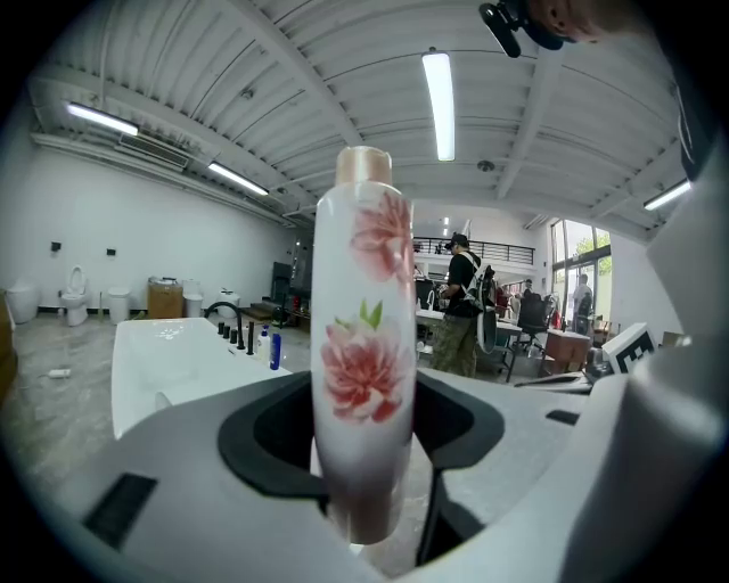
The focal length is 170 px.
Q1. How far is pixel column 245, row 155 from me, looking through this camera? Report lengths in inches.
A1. 77.0

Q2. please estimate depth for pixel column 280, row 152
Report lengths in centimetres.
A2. 208.7

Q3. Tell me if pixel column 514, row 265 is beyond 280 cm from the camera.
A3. Yes.

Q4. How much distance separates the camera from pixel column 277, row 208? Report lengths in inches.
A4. 161.9

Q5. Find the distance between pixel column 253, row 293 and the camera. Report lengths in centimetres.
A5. 419.5

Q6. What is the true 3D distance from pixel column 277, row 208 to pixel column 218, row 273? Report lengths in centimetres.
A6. 225.9

